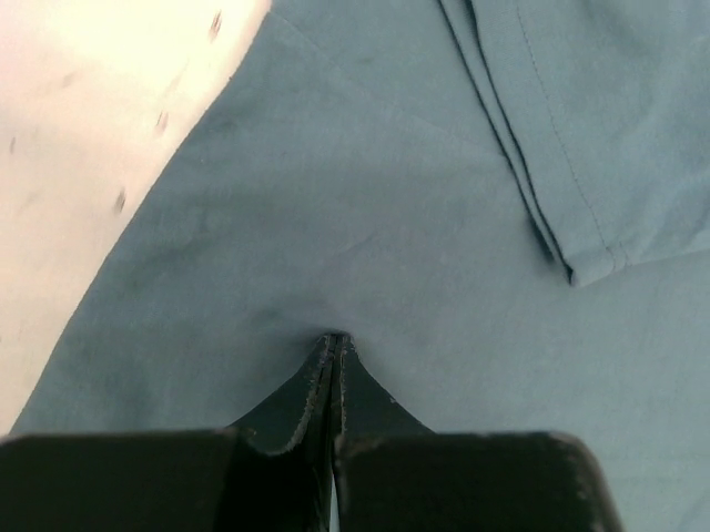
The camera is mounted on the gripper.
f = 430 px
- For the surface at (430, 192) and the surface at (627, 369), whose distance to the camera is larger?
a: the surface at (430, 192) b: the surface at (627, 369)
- b
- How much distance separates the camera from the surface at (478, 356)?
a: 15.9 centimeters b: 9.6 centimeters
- a
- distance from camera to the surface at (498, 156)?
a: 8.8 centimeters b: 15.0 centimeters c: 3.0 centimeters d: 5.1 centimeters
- b
